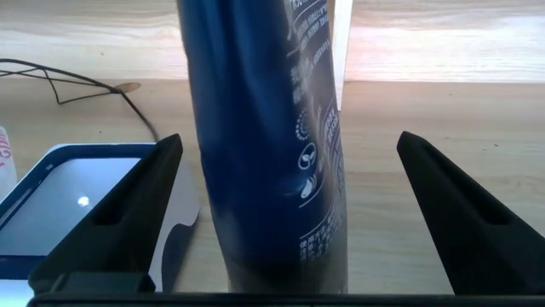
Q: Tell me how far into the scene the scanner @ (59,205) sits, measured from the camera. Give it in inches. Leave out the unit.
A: 6.1
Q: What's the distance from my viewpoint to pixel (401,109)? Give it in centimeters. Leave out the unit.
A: 36.2
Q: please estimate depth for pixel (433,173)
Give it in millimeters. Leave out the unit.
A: 97
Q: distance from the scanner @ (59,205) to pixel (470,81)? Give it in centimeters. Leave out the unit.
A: 49.1
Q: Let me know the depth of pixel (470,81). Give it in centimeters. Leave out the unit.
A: 40.1
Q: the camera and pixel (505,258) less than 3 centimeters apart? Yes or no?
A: No.
